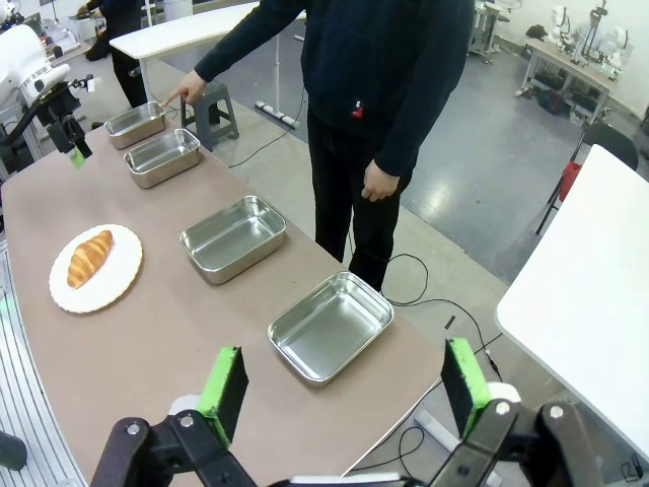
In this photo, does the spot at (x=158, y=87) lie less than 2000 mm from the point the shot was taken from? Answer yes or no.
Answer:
No
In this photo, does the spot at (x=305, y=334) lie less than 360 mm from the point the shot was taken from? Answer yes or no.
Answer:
No
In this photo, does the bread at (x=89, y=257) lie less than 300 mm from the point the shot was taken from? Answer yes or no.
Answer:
No
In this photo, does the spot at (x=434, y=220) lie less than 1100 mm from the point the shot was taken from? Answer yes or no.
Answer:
No
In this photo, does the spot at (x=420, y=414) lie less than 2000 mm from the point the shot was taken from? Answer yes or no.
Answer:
Yes
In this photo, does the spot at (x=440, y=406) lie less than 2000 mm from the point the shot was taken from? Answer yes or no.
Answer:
Yes
